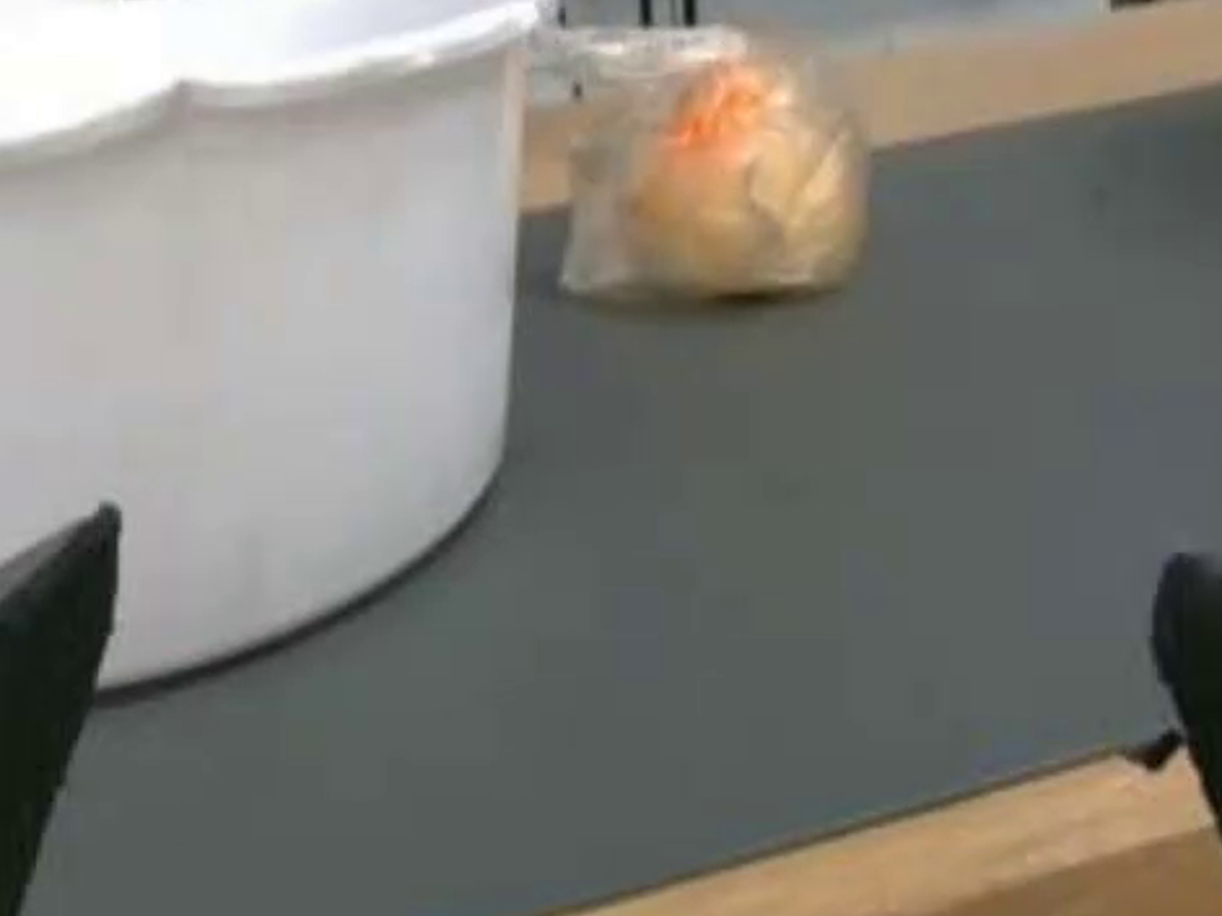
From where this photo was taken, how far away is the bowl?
23.9 centimeters
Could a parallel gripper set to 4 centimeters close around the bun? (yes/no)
no
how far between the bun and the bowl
24.6 centimeters
